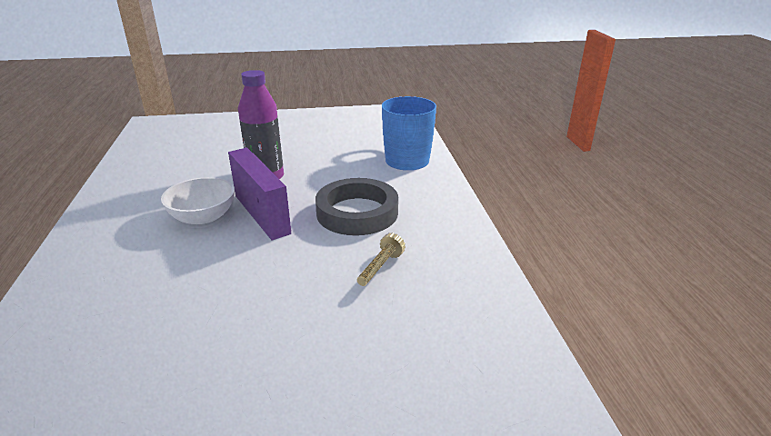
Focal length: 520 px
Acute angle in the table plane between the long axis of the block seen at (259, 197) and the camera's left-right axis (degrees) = 57°
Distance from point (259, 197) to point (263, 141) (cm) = 13 cm
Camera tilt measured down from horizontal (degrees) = 32°
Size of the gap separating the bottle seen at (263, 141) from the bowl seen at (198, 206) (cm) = 6 cm
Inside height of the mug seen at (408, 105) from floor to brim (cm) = 8 cm
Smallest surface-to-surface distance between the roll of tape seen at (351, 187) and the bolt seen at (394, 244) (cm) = 4 cm
